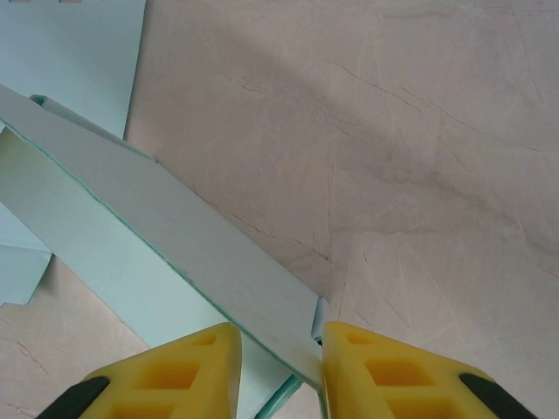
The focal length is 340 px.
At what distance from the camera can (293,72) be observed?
23.1cm

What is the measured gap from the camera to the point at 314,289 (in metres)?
0.213

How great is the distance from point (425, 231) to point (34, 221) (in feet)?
0.653

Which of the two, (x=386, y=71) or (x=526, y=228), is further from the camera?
(x=386, y=71)

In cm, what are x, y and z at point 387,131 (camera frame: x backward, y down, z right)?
(-21.7, -5.0, 7.1)

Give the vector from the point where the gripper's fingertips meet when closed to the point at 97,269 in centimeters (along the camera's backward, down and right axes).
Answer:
(-3.2, -1.4, -6.7)

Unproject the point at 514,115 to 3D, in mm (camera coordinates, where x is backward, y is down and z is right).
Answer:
(-207, -58, 146)

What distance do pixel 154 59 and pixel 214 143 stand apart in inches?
3.18

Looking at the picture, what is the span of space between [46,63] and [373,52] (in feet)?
0.798

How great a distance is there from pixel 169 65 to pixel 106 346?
201 millimetres

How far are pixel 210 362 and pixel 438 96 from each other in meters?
0.213

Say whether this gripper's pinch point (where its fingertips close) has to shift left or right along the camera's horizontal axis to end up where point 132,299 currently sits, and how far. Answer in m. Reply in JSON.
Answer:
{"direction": "left", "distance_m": 0.052}

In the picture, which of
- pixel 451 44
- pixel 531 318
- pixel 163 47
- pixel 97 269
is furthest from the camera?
pixel 163 47

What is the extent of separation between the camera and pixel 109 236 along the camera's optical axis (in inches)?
4.85

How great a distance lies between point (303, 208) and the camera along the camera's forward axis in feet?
0.721

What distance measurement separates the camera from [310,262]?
0.215 metres

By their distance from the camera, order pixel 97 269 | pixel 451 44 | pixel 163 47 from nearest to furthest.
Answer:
pixel 97 269
pixel 451 44
pixel 163 47

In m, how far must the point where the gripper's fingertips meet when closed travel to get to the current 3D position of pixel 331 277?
0.124

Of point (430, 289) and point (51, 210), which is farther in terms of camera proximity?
point (430, 289)

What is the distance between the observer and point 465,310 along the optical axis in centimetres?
19.9

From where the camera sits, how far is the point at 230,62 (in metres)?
0.239

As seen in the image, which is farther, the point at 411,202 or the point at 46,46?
the point at 46,46

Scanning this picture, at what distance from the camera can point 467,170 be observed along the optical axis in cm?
20.7

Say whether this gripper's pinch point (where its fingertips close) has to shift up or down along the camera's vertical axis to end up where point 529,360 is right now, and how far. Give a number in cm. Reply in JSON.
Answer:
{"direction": "down", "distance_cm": 4.9}

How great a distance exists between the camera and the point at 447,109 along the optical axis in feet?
0.699

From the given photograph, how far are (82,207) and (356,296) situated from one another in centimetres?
15.6

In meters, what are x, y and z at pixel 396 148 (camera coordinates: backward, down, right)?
(-0.215, -0.039, 0.076)
